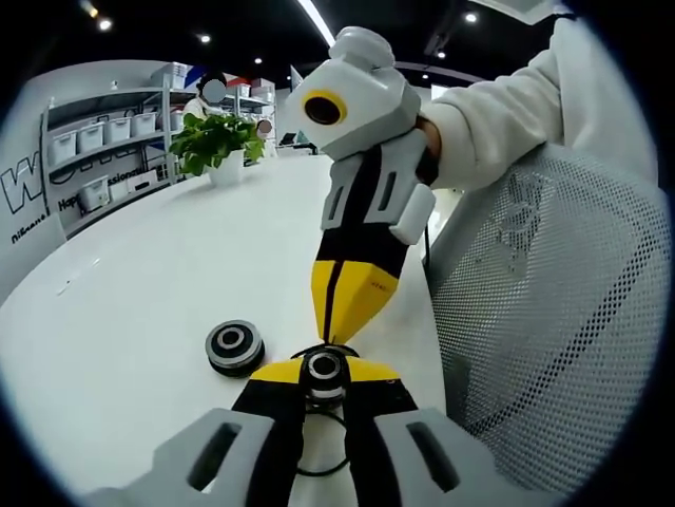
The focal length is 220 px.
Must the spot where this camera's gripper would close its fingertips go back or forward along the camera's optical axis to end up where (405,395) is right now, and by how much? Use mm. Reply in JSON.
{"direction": "back", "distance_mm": 47}

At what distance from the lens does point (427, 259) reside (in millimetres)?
243

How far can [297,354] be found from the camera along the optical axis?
143 millimetres

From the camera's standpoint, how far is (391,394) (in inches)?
2.77

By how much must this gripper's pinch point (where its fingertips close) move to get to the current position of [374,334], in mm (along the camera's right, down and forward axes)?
(30, 2, 51)

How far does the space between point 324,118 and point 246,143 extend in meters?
0.683

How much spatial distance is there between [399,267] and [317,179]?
677 mm

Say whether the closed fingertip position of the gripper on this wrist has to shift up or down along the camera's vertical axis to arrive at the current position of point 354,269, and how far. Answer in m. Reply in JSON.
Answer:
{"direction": "up", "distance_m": 0.052}

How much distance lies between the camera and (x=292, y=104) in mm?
117

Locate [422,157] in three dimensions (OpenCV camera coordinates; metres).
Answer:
(0.051, -0.057, 0.111)

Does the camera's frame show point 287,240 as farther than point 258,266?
Yes

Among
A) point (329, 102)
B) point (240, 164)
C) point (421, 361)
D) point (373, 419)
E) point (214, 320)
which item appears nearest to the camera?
point (373, 419)

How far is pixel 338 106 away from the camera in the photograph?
0.110 meters

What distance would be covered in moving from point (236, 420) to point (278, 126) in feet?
19.424

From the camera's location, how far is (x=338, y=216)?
14.4cm

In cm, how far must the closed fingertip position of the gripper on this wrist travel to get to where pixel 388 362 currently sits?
4.8

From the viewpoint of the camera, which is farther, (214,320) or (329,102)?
(214,320)

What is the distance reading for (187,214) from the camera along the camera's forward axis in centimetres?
45.6

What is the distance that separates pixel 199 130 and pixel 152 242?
1.699 feet

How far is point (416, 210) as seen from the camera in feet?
0.346

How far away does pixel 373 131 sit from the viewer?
12.2cm

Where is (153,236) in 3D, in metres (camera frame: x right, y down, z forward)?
(-0.375, -0.045, 0.355)

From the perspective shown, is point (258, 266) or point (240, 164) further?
point (240, 164)

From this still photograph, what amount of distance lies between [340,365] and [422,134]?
14.6 centimetres

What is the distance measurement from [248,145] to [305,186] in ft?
0.893

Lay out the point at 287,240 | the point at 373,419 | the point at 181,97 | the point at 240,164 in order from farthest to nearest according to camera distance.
the point at 181,97, the point at 240,164, the point at 287,240, the point at 373,419

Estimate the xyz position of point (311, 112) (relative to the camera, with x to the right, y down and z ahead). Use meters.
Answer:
(-0.013, -0.090, 0.118)
